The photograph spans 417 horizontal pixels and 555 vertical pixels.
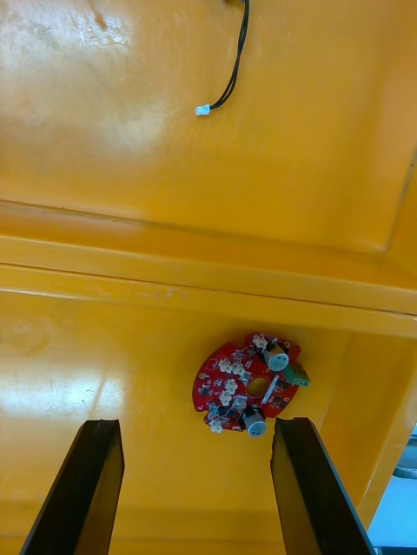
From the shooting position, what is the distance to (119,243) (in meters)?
0.18

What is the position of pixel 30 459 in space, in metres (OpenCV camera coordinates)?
(-0.143, 0.161, 0.285)

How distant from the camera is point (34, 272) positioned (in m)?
0.17

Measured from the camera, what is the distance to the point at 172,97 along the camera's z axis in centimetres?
21.1

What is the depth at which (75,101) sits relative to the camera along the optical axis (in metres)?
0.21

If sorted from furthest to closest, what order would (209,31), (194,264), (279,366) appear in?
(279,366) > (209,31) > (194,264)

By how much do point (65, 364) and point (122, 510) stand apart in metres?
0.16

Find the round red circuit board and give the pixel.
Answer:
(250, 383)

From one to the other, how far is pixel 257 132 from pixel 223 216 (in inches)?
2.31

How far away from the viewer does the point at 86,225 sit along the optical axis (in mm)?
205

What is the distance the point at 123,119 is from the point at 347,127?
146mm

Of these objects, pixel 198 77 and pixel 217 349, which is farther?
pixel 217 349

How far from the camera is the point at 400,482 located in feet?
1.09

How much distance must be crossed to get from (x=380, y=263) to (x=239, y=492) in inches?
9.64

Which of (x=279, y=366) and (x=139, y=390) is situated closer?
(x=279, y=366)

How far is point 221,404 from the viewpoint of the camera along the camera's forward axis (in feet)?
0.88

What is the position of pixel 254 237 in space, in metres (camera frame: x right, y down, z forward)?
(0.039, -0.023, 0.242)

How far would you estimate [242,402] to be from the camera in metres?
0.27
